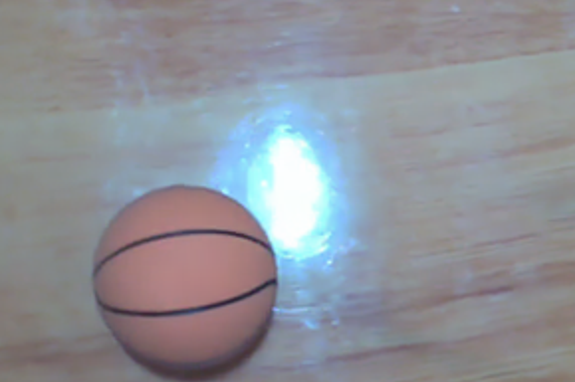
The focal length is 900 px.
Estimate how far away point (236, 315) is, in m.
0.272
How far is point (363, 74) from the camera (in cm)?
32.7
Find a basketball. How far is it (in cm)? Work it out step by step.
Position in the image: (183, 262)
Opposite edges: (94, 278), (276, 278)
Apparent size = 276 - 94 = 182 px
Physical size: about 5.7 cm
Depth = focal length * physical size / apparent size = 900 * 5.7 / 182 = 28.2 cm
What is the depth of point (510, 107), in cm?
32.5
